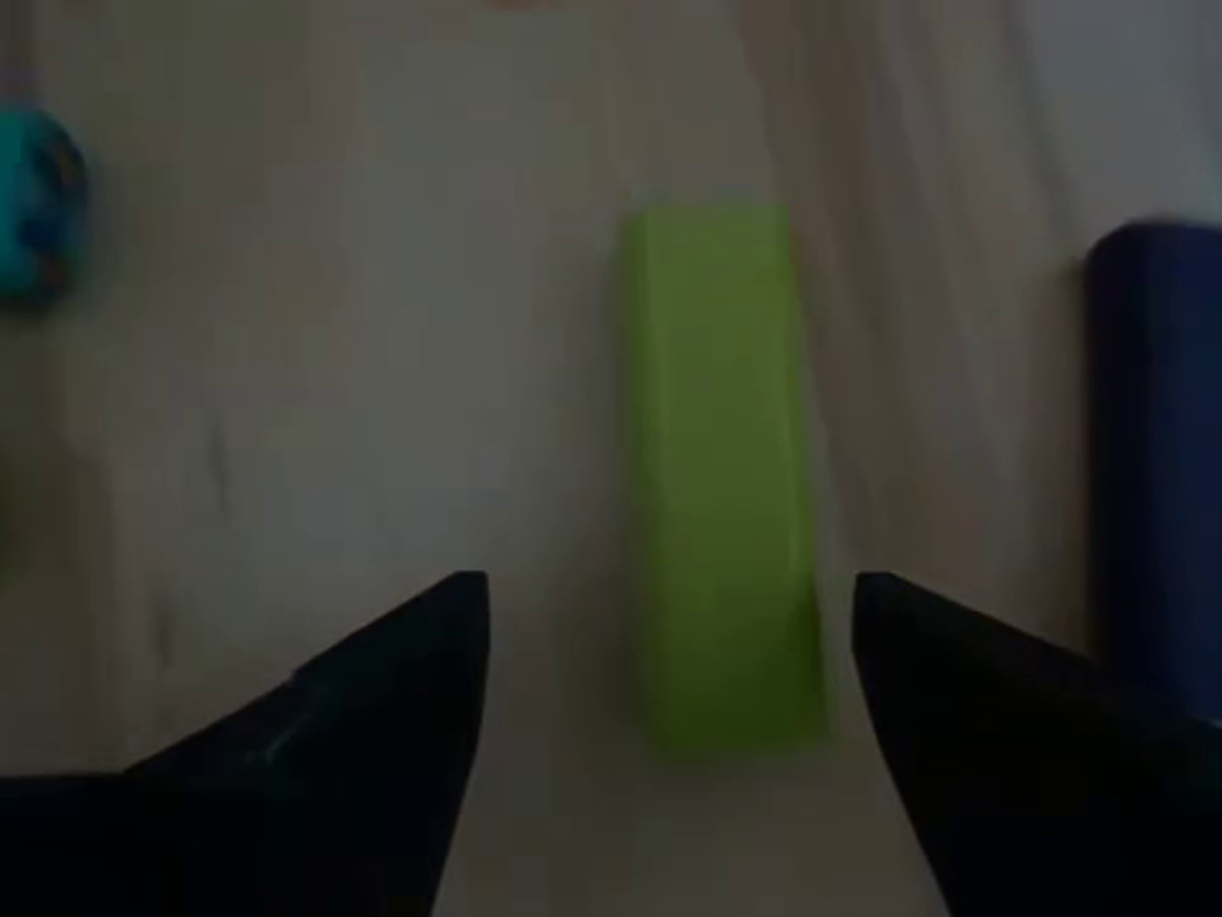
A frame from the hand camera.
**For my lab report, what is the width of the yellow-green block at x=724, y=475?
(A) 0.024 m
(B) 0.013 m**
A

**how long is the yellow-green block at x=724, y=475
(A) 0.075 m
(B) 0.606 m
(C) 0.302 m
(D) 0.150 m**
A

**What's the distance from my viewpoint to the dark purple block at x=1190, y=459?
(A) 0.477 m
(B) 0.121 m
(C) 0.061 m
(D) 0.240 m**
B

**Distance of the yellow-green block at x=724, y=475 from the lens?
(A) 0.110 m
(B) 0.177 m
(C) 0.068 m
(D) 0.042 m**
A

